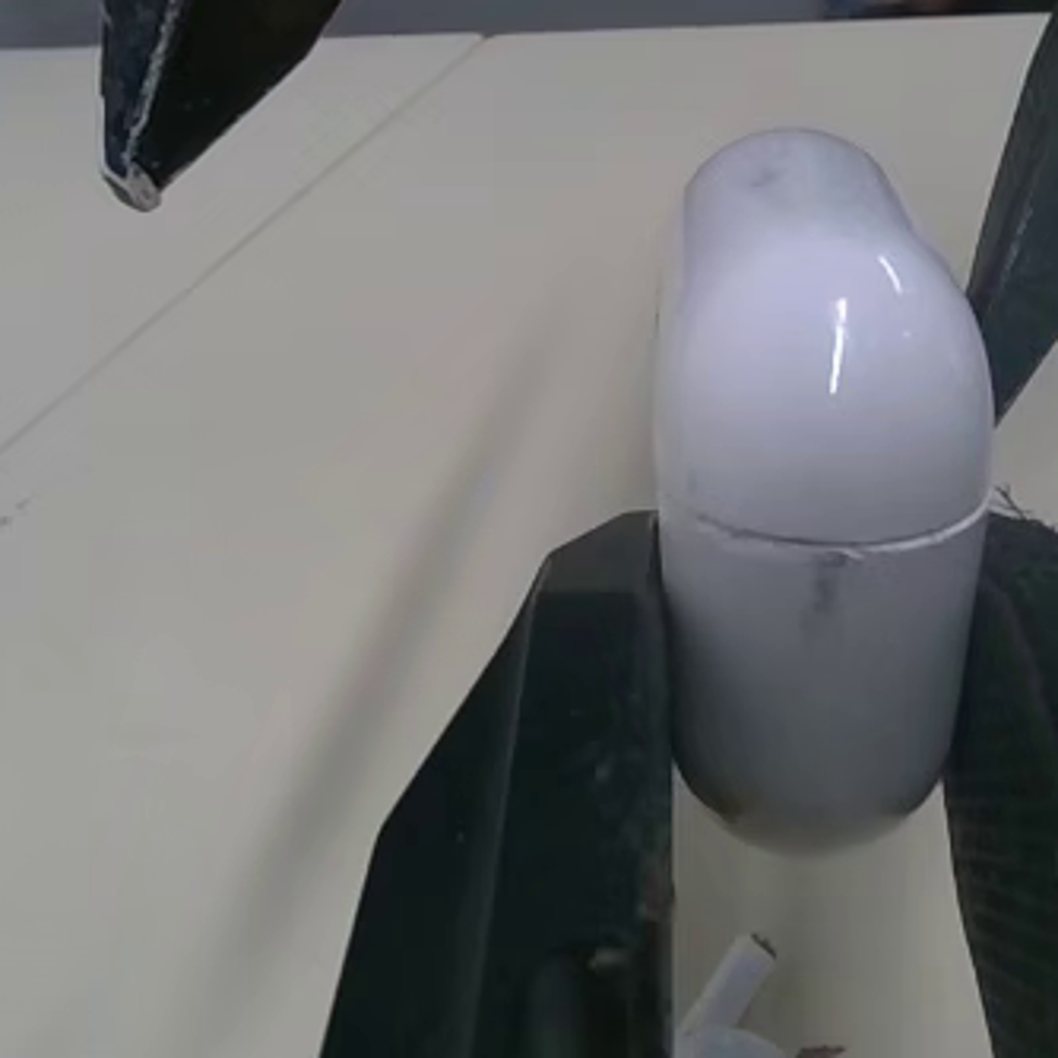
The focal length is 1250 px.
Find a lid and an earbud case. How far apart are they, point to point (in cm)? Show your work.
Lid: pixel (799, 299), depth ≈ 7.2 cm
Earbud case: pixel (822, 540), depth ≈ 7.1 cm
Offset in the image plane ≈ 1.4 cm
Depth offset = 7.2 - 7.1 = 0.1 cm
Straight-line distance = √(offset in the image plane² + depth offset²) = √(1.4² + 0.1²) = 1.4 cm
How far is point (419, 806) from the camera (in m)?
0.065
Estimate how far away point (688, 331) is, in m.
0.076
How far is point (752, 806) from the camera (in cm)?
7.9
